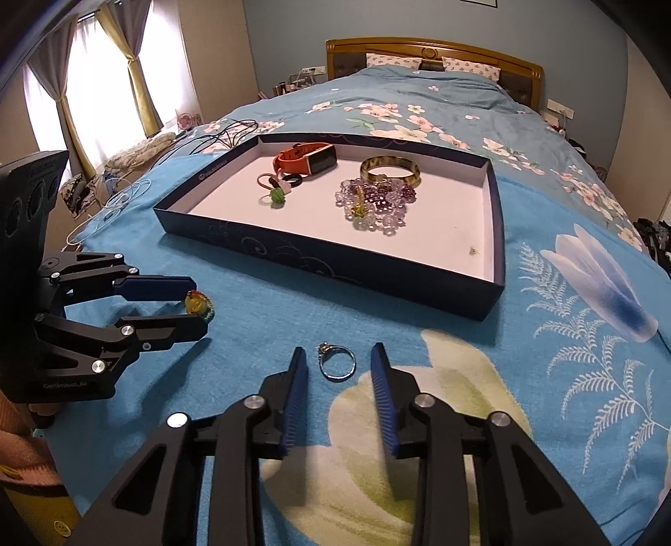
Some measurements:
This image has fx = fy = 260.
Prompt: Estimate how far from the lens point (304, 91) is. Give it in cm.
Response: 117.0

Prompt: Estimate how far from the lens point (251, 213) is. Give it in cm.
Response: 22.1

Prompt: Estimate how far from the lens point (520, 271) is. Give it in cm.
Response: 15.4

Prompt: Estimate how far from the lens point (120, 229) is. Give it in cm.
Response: 25.5

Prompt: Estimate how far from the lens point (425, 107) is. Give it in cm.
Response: 71.3

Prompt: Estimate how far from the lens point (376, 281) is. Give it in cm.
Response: 14.6

